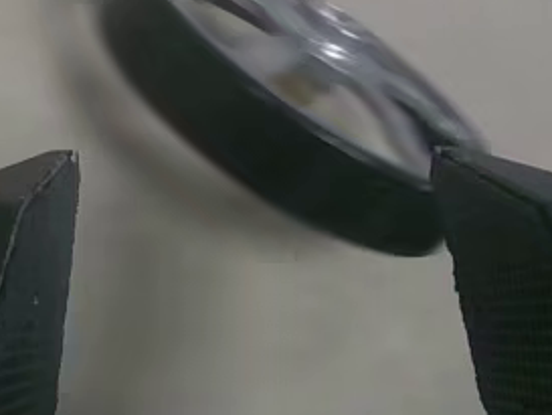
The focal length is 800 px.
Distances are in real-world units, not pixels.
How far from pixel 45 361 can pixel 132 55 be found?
7.4cm

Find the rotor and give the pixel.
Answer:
(300, 94)

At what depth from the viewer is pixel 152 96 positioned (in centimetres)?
13.7

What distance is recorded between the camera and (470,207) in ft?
0.311

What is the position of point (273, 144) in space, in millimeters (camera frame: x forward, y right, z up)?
(133, 0, 10)

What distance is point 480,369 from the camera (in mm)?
96

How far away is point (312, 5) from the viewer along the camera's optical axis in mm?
204

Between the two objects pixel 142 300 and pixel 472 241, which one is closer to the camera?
pixel 472 241

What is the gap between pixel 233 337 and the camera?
0.141 metres

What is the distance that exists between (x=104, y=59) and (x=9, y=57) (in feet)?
0.073

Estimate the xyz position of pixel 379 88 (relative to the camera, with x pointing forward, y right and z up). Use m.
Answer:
(0.202, 0.025, 0.030)

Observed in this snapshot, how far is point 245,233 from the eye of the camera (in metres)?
0.156

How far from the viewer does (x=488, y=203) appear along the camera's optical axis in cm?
8.9

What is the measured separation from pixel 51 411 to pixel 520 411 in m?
0.046

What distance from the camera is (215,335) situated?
13.8cm

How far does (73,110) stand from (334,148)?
4.8 centimetres
